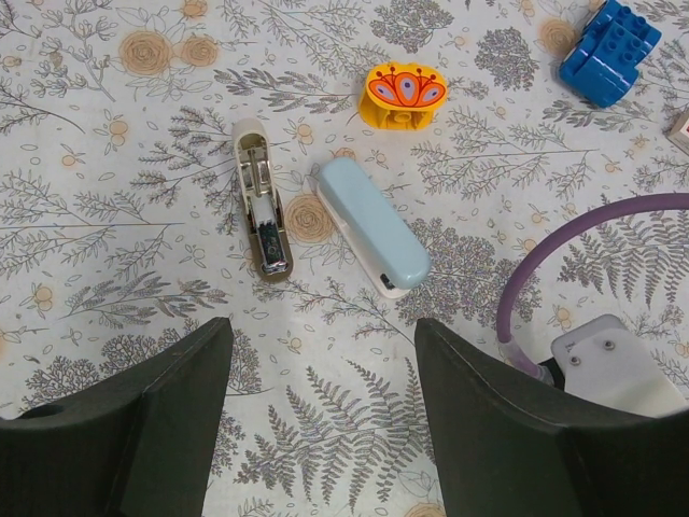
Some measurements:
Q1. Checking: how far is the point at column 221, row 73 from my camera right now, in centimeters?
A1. Around 36.2 cm.

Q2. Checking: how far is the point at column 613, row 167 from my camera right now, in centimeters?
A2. Around 40.5 cm.

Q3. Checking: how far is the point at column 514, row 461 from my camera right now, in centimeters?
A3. Around 7.3 cm.

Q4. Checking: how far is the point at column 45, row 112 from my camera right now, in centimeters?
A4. Around 33.3 cm.

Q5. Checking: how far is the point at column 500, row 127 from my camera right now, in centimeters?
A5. Around 39.4 cm.

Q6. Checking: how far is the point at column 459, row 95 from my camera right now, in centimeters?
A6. Around 39.4 cm.

